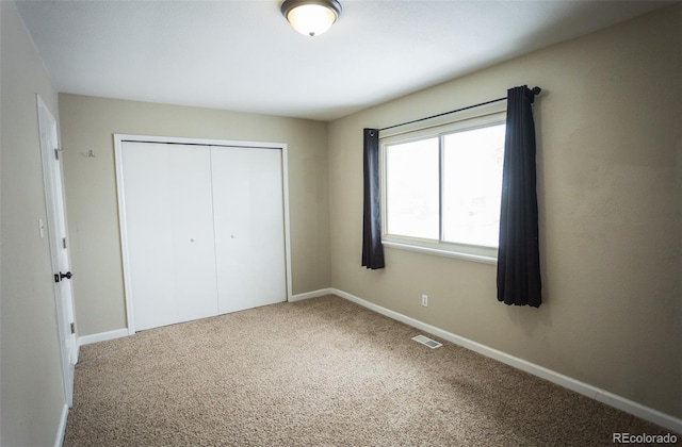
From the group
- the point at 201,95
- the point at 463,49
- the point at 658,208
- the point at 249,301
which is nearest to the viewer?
the point at 658,208

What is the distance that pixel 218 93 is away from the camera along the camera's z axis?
133 inches

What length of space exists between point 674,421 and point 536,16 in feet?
7.80

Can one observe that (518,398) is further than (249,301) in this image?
No

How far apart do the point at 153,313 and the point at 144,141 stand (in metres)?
1.79

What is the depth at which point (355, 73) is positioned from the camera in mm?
2920

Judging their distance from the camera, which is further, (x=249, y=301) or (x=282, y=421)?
(x=249, y=301)

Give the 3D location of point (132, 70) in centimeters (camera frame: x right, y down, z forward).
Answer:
(-157, -115, 274)

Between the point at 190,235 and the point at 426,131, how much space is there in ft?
8.90

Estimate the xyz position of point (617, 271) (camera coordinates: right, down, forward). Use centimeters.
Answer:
(168, 29, 221)

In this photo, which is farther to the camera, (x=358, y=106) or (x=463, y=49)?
(x=358, y=106)

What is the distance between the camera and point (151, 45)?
2.29m

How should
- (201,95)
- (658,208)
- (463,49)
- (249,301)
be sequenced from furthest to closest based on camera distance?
(249,301), (201,95), (463,49), (658,208)

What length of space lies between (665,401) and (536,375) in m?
0.72

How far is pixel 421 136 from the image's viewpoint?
3502 mm

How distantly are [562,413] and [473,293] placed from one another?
1061 mm

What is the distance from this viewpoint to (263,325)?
3.84 metres

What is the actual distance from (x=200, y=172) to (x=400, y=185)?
2177 millimetres

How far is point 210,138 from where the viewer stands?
157 inches

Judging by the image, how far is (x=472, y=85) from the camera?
2.97 meters

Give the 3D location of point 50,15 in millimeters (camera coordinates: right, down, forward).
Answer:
(-1508, -1082, 1889)

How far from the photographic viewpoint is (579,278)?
2385 millimetres

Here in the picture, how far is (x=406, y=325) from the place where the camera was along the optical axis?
3.74 meters
